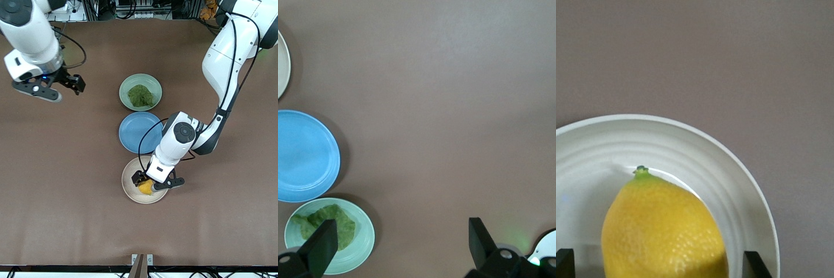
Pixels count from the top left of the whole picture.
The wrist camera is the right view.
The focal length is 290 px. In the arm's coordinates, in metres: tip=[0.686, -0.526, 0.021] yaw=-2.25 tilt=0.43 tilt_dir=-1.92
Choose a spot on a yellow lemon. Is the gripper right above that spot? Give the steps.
Yellow lemon: pixel (664, 249)
Spot straight below the gripper: (659, 264)
Offset right in the picture ≈ -0.011 m
Offset up in the picture ≈ 0.020 m
Picture right, in the arm's axes = (cos(yaw), sin(yaw)) = (cos(-2.25), sin(-2.25)) = (-0.628, -0.778)
Picture up, in the arm's axes = (-sin(yaw), cos(yaw)) = (0.778, -0.628)
Move = offset right × picture right + offset up × picture up = -0.011 × (-0.628, -0.778) + 0.020 × (0.778, -0.628) = (0.022, -0.004) m
Target = tip + move = (0.686, -0.526) + (0.022, -0.004) = (0.708, -0.530) m
Distance to move = √(0.022² + (-0.004)²) = 0.022 m
Lined up (within 0.02 m)? 0.022 ≥ 0.02, so no
